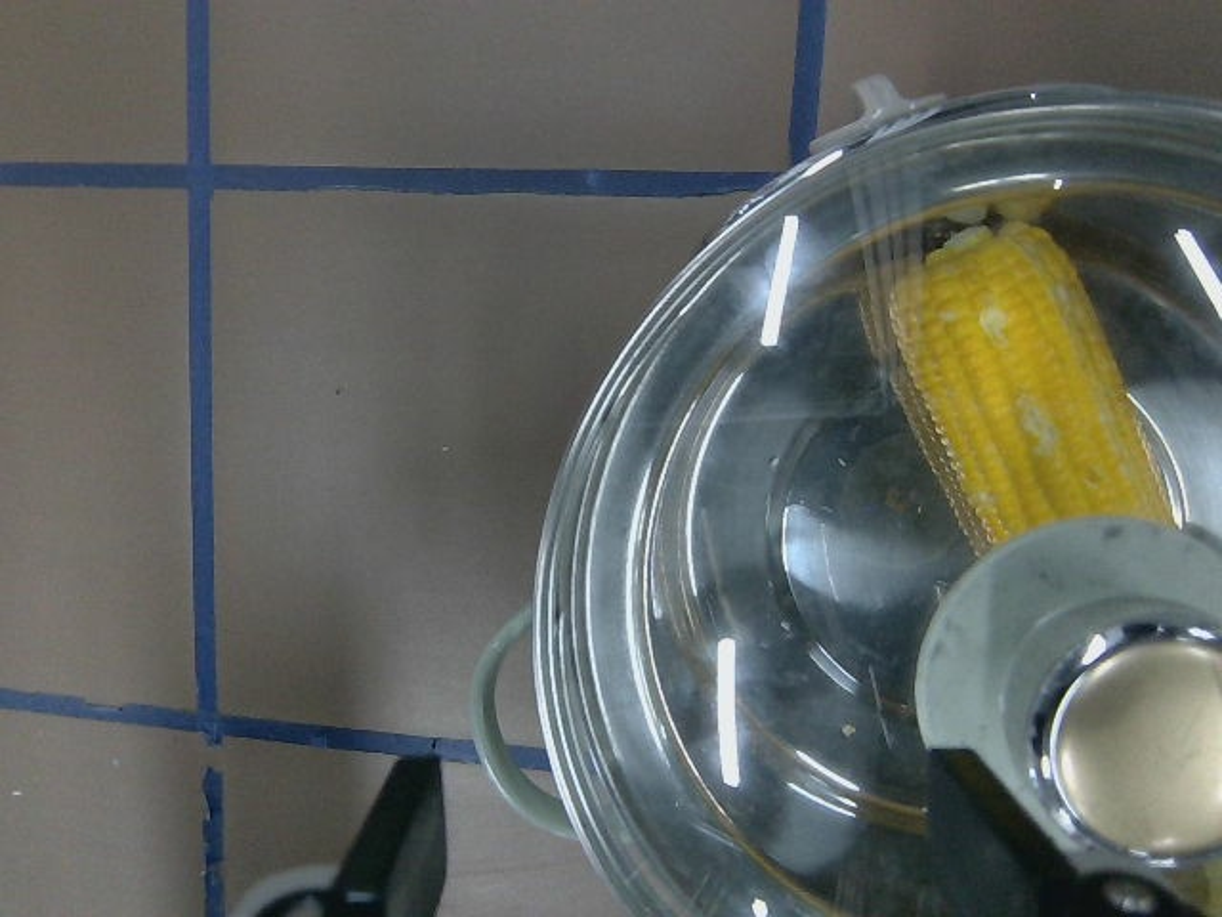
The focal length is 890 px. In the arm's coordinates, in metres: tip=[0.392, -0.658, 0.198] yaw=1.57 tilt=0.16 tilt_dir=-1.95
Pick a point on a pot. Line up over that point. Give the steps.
Pot: pixel (787, 606)
Going straight down, the gripper lands at: (714, 603)
Offset right in the image: about 0.025 m
Offset up in the image: about -0.004 m
Image right, in the arm's axes = (cos(yaw), sin(yaw)) = (cos(1.57), sin(1.57)) = (0.001, 1.000)
Image up, in the arm's axes = (-sin(yaw), cos(yaw)) = (-1.000, 0.001)
Move = offset right * image right + offset up * image up = 0.025 * (0.001, 1.000) + (-0.004) * (-1.000, 0.001) = (0.004, 0.025) m
Target = tip + move = (0.392, -0.658) + (0.004, 0.025) = (0.396, -0.633) m
Length of the move = sqrt(0.004^2 + 0.025^2) = 0.025 m
Lined up to begin with (within 0.02 m)? 0.025 >= 0.02, so no
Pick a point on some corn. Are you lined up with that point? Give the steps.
Corn: pixel (1007, 381)
Going straight down, the gripper lands at: (714, 603)
Offset right in the image: about 0.082 m
Offset up in the image: about 0.072 m
Image right, in the arm's axes = (cos(yaw), sin(yaw)) = (cos(1.57), sin(1.57)) = (0.001, 1.000)
Image up, in the arm's axes = (-sin(yaw), cos(yaw)) = (-1.000, 0.001)
Move = offset right * image right + offset up * image up = 0.082 * (0.001, 1.000) + 0.072 * (-1.000, 0.001) = (-0.072, 0.082) m
Target = tip + move = (0.392, -0.658) + (-0.072, 0.082) = (0.320, -0.576) m
Length of the move = sqrt((-0.072)^2 + 0.082^2) = 0.109 m
Lined up (within 0.02 m)? 0.109 >= 0.02, so no
